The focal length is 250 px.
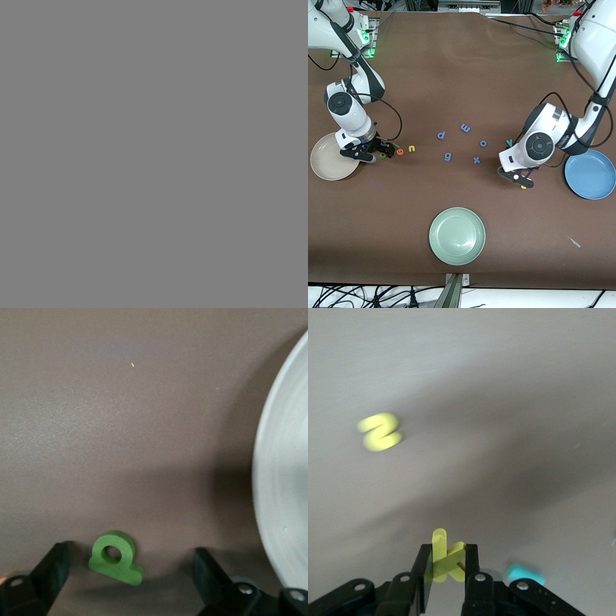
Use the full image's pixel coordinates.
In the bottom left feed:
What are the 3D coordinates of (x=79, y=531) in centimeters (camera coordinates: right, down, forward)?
(-4.5, 4.2, 14.9)

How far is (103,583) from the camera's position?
0.148 m

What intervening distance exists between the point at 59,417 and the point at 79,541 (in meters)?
0.076

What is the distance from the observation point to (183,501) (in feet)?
0.471

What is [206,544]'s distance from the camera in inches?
5.63

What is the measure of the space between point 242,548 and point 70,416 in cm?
12.6

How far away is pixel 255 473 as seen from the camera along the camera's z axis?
4.53 inches

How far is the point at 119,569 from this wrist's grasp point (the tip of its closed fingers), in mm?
23

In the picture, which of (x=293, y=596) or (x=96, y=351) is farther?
(x=96, y=351)

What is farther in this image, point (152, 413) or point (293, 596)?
point (152, 413)

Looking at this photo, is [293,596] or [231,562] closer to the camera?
[293,596]

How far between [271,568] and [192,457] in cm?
7.8

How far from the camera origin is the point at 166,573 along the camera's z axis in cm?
14.6

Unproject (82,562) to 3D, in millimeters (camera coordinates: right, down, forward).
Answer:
(-43, 61, 149)

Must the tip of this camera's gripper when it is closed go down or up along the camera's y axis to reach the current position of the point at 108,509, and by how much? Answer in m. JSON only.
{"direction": "up", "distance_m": 0.032}

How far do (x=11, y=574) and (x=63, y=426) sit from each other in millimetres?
98

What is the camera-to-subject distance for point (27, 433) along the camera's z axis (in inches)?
5.87

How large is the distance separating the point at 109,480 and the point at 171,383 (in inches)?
2.62

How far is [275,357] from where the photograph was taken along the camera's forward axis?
0.450 feet

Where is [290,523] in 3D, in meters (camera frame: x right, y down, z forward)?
(0.073, 0.033, 0.132)

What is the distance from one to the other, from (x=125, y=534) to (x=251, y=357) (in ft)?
0.405

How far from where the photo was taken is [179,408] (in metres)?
0.142

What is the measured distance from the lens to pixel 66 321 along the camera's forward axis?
5.73 inches

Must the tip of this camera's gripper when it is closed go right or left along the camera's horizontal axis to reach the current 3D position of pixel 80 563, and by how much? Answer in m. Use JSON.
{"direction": "left", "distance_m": 0.031}

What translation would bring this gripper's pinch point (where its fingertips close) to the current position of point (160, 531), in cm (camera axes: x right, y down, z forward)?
(1.7, -2.0, -1.8)
